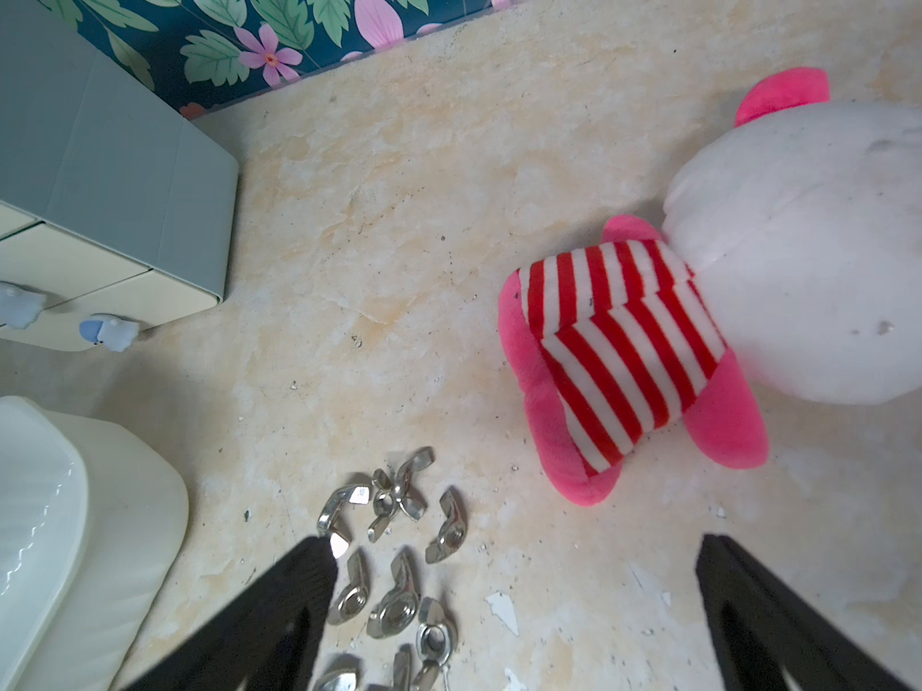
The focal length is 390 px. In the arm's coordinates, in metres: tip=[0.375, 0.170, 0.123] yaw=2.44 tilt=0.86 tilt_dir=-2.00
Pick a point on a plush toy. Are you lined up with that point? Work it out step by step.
Plush toy: pixel (842, 260)
Going straight down, the gripper lands at: (566, 527)
Gap right in the picture ≈ 0.103 m
Gap up in the picture ≈ 0.080 m
Picture right, in the arm's axes = (cos(yaw), sin(yaw)) = (cos(2.44), sin(2.44)) = (-0.764, 0.645)
Picture up, in the arm's axes = (-sin(yaw), cos(yaw)) = (-0.645, -0.764)
Move = gap right · picture right + gap up · picture up = 0.103 · (-0.764, 0.645) + 0.080 · (-0.645, -0.764) = (-0.130, 0.005) m
Goal = tip + move = (0.375, 0.170) + (-0.130, 0.005) = (0.245, 0.175) m
Distance to move = √((-0.130)² + 0.005²) = 0.130 m
Lined up (within 0.02 m)? 0.130 ≥ 0.02, so no
